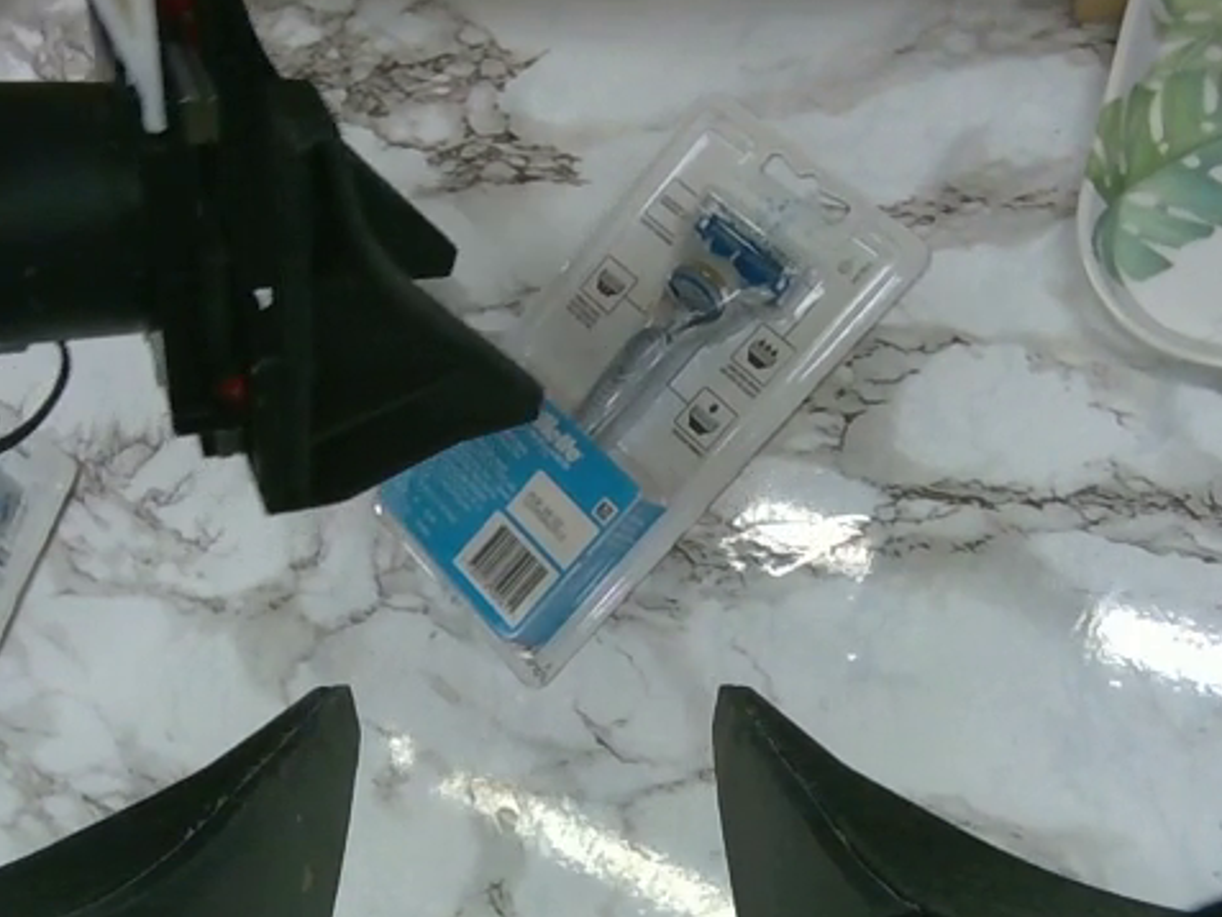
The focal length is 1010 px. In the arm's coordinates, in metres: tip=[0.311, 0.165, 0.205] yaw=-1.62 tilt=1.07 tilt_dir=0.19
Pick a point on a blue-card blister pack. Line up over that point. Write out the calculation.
Blue-card blister pack: at (739, 272)
Going straight down, the gripper lands at: (793, 721)
Offset right in the image ≈ -0.009 m
Offset up in the image ≈ 0.148 m
Image right, in the arm's axes = (cos(yaw), sin(yaw)) = (cos(-1.62), sin(-1.62)) = (-0.049, -0.999)
Image up, in the arm's axes = (-sin(yaw), cos(yaw)) = (0.999, -0.049)
Move = offset right × image right + offset up × image up = -0.009 × (-0.049, -0.999) + 0.148 × (0.999, -0.049) = (0.148, 0.002) m
Target = tip + move = (0.311, 0.165) + (0.148, 0.002) = (0.459, 0.167) m
Length of the move = √(0.148² + 0.002²) = 0.148 m
Lined up before moving (within 0.02 m)? 0.148 ≥ 0.02, so no
